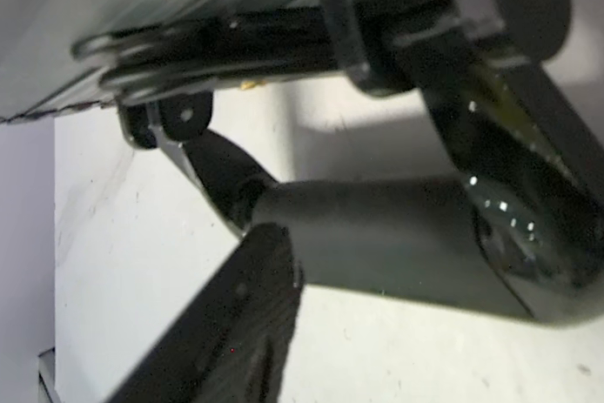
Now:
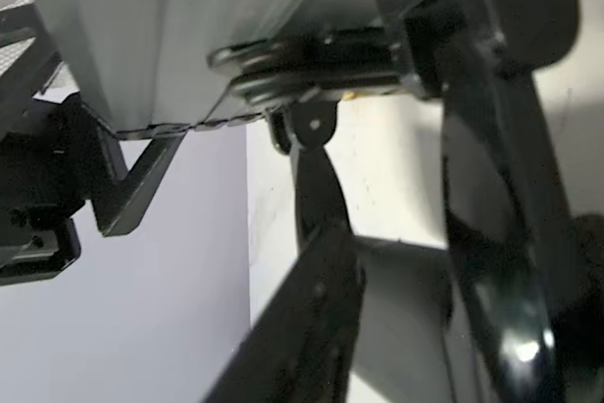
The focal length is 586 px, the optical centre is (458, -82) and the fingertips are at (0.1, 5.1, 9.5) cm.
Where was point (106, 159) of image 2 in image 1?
out of view
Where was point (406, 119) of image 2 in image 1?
[287, 103]
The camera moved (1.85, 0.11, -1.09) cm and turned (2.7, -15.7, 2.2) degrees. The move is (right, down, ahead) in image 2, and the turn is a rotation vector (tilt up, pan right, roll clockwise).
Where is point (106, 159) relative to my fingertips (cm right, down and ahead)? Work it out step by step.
Same point in image 1: out of view, so can't triangulate
Estimated depth ~ 27.4 cm
Right of the camera ~ -16.5 cm
Down from the camera ~ 10.5 cm
From the fingertips = (right, down, depth) - fingertips = (-16.5, 10.5, 27.4) - (0.1, 5.1, 9.5) = (-16.6, 5.4, 17.9) cm
Would the fingertips close on that exact spot? no
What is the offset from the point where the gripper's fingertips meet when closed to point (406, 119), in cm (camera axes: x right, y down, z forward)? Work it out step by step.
Same point in image 1: (287, 103)
Lens distortion: small
With the camera's turn undone = (287, 103) rotated by (-2.7, 15.7, -2.2) degrees = (458, 129)
Disparity in x = 458 - 406 = 52 px
Pixels from centre = 458 - 458 = 0 px
Depth = (focal length * move right - pixels from centre * move ahead) / disparity = (586 * 1.85 - 0 * (-1.09)) / 52 = (1084.1 - 0) / 52 = 1084.1 / 52 = 20.8 cm
Right of the camera ~ -1.8 cm
Down from the camera ~ 6.6 cm
From the fingertips = (right, down, depth) - fingertips = (-1.8, 6.6, 20.8) - (0.1, 5.1, 9.5) = (-1.9, 1.5, 11.3) cm
Would the fingertips close on that exact spot? no
